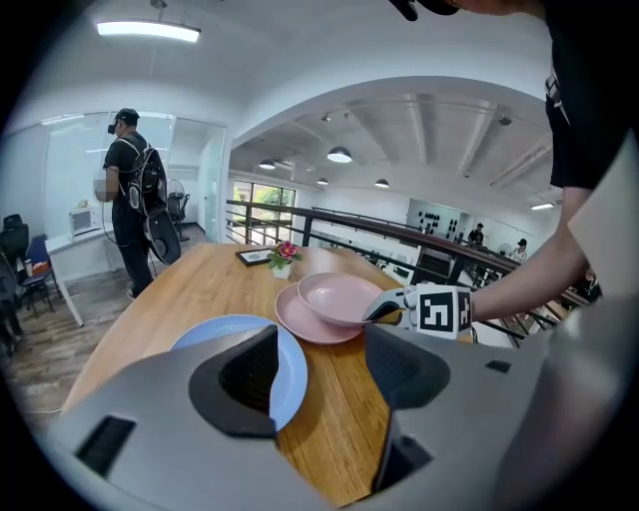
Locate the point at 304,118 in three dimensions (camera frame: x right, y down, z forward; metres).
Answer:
(-0.385, -3.374, 2.912)

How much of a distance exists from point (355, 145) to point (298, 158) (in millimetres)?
2279

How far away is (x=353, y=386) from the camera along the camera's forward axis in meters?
0.218

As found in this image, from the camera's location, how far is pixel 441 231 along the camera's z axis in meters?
4.734

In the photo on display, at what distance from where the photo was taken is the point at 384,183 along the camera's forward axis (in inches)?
189.84

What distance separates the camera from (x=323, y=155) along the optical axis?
494.5 cm

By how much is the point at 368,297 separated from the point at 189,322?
1.537 ft

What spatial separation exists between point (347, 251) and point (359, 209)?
18.203ft

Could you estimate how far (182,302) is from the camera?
1.043 feet

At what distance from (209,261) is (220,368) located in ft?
2.201

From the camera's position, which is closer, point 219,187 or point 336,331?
point 336,331

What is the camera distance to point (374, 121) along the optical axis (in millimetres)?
2798

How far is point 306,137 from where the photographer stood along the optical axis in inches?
151.30

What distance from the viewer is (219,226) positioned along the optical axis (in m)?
2.482

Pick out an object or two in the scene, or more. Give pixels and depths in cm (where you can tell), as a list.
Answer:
- blue plate (215, 333): 25.0 cm
- person (125, 157)

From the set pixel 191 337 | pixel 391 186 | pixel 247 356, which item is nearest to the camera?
pixel 247 356

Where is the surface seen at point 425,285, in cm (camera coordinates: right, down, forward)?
(14.9, 4.2, 18.5)

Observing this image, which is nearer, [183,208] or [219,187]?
[219,187]
